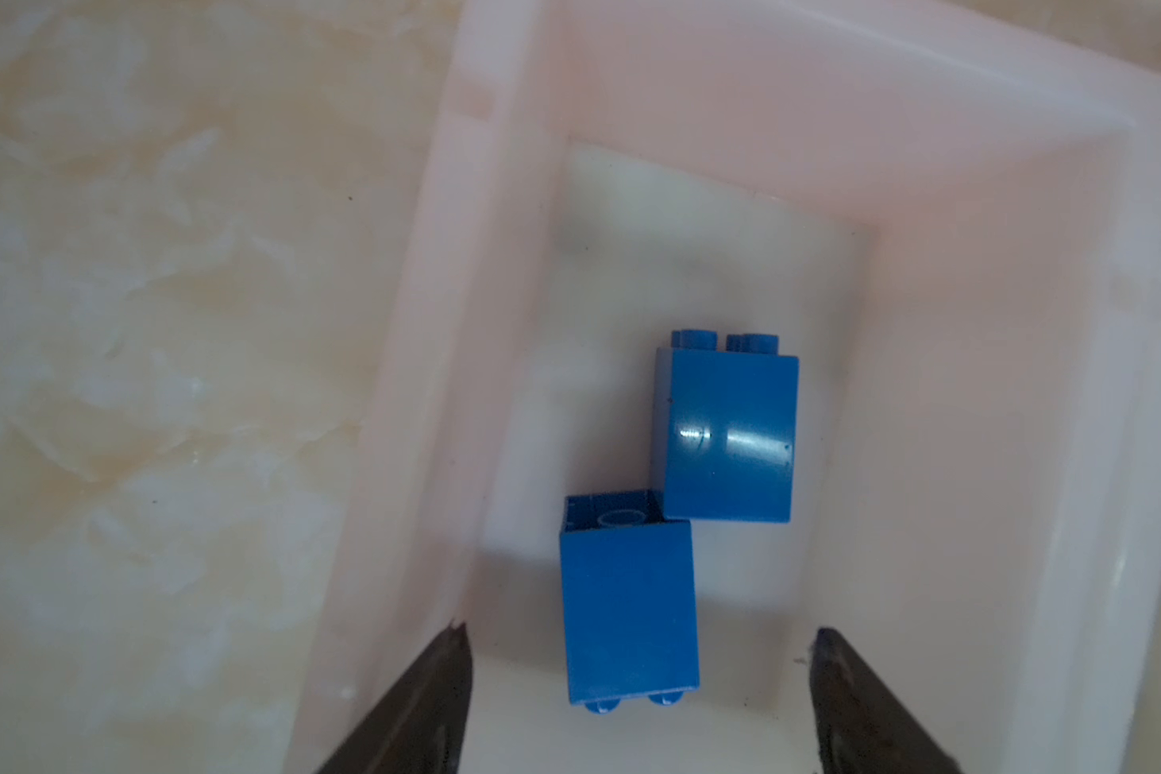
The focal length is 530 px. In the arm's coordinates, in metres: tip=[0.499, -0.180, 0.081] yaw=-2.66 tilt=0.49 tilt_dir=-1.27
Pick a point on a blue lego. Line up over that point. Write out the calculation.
Blue lego: pixel (627, 552)
Going straight down, the gripper lands at: (622, 577)
Gap right in the picture ≈ 0.001 m
Gap up in the picture ≈ 0.006 m
Picture right, in the arm's axes = (cos(yaw), sin(yaw)) = (cos(-2.66), sin(-2.66)) = (-0.886, -0.463)
Picture up, in the arm's axes = (-sin(yaw), cos(yaw)) = (0.463, -0.886)
Move = gap right × picture right + gap up × picture up = 0.001 × (-0.886, -0.463) + 0.006 × (0.463, -0.886) = (0.002, -0.006) m
New position = tip + move = (0.499, -0.180) + (0.002, -0.006) = (0.501, -0.186) m
Distance to move = √(0.002² + (-0.006)²) = 0.006 m
Lined up already (within 0.02 m)? 0.006 < 0.02, so yes
